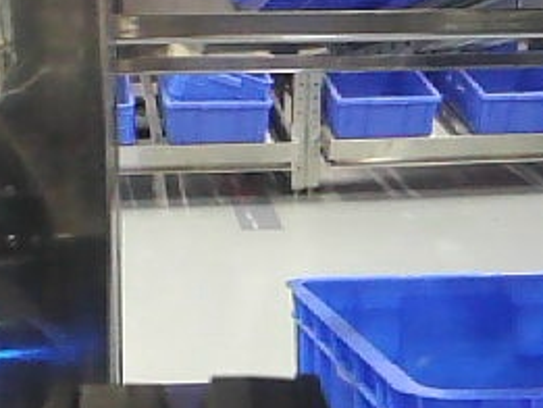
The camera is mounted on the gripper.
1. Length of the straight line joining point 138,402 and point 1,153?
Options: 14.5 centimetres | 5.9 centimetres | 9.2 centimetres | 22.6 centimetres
9.2 centimetres
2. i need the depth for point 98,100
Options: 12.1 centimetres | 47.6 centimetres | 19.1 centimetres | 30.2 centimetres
19.1 centimetres
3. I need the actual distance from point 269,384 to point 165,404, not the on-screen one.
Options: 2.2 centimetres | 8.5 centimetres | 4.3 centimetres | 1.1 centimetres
1.1 centimetres
